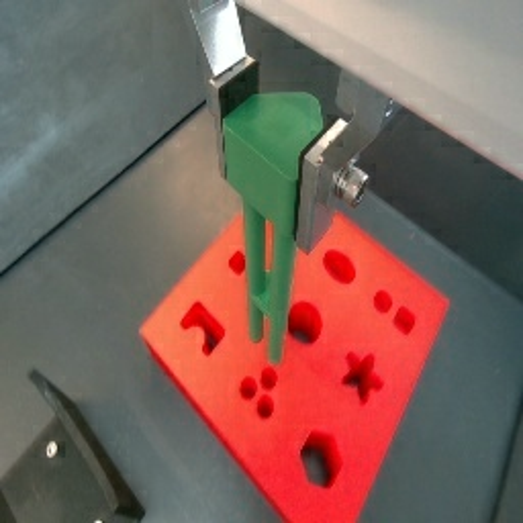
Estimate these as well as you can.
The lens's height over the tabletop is 34 cm.
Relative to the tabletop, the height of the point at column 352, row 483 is 5 cm.
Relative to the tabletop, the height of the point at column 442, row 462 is 0 cm.
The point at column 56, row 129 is 6 cm above the tabletop.
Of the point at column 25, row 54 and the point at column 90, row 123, the point at column 25, row 54 is higher.
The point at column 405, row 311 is 5 cm above the tabletop.
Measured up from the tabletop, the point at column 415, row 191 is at 4 cm.
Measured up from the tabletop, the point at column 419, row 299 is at 5 cm.
